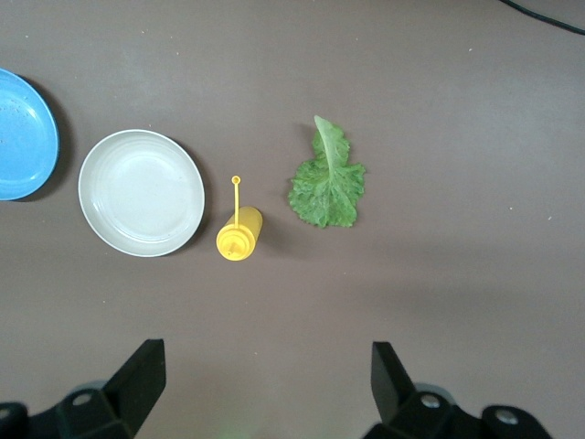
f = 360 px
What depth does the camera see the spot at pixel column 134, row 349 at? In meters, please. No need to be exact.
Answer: 0.63 m, roughly.
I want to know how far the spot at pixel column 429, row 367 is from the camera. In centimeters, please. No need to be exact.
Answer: Roughly 62 cm.
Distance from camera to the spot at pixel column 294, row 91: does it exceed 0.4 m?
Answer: yes
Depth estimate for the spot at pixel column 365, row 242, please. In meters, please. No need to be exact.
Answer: Close to 0.58 m.
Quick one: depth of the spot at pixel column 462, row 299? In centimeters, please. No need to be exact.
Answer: About 59 cm from the camera.
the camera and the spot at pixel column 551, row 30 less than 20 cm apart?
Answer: no
